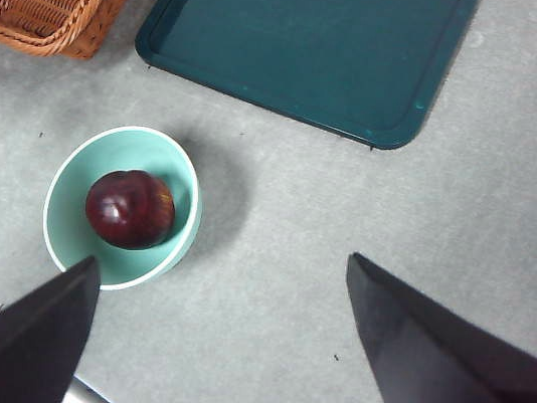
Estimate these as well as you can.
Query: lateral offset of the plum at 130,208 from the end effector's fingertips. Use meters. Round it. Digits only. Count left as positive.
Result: 0.07
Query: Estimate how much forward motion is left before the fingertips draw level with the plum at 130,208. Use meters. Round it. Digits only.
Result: 0.18
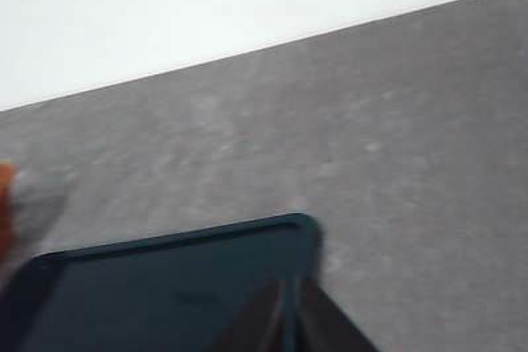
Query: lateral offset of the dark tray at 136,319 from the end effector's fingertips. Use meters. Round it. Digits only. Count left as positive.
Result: 0.11
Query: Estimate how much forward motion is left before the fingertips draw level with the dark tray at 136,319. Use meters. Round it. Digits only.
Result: 0.25
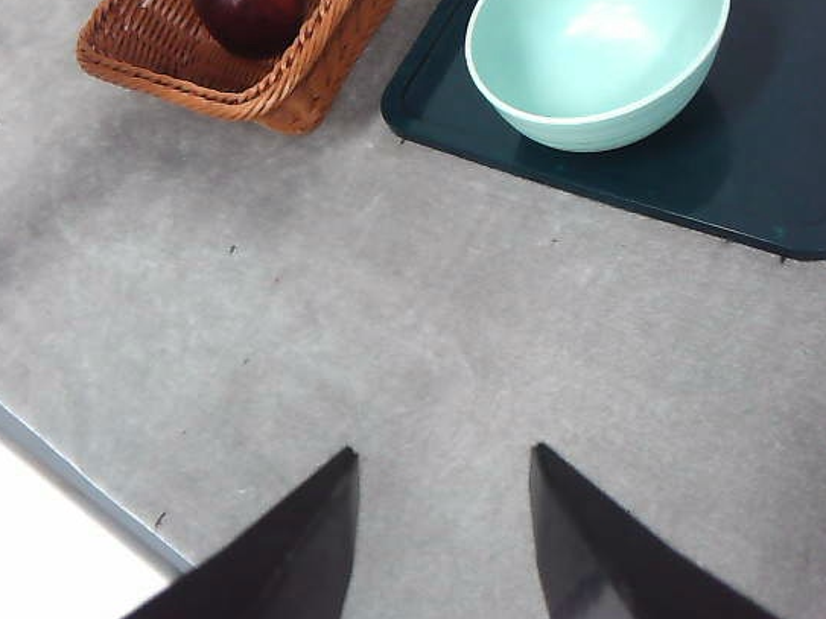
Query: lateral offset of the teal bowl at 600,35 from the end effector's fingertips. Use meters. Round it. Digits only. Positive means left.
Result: -0.09
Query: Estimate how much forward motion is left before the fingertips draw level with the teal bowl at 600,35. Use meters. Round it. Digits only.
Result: 0.29
